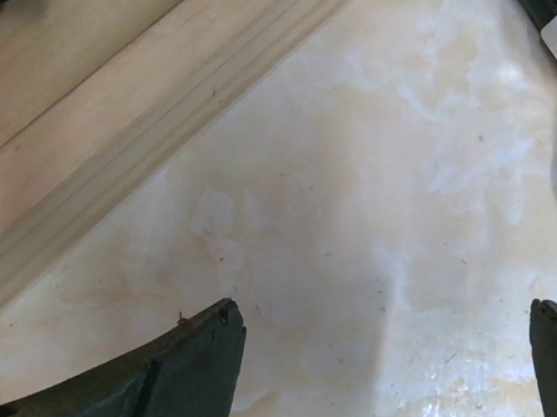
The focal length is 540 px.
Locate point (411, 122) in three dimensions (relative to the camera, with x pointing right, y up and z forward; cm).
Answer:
(5.3, 3.4, 20.9)

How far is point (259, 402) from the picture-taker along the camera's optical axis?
0.187 m

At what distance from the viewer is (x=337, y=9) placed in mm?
213

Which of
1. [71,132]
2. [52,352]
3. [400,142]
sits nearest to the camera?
[71,132]

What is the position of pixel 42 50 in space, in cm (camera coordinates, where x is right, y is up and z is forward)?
(-7.6, 5.2, 20.0)

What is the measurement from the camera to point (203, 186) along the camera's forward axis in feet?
0.653

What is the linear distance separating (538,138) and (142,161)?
0.154 meters

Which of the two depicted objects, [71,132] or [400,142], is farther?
[400,142]

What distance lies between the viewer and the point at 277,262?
19.6 cm

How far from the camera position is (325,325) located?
0.634 ft

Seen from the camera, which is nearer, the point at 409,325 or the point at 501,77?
the point at 409,325

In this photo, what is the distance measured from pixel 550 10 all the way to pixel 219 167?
0.142 meters

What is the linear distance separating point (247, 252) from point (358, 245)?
0.040 metres

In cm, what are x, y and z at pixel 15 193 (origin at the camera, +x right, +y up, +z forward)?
(-6.2, 0.3, 14.4)

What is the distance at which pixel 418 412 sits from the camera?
19.0cm

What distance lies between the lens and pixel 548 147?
0.212 m

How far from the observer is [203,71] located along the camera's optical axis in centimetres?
15.7

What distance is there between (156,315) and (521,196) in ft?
0.479

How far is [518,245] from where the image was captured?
0.668 feet

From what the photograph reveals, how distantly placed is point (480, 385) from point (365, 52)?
0.450ft

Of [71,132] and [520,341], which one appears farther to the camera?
[520,341]

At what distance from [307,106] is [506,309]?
11.1cm

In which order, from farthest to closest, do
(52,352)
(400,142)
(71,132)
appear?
(400,142) → (52,352) → (71,132)
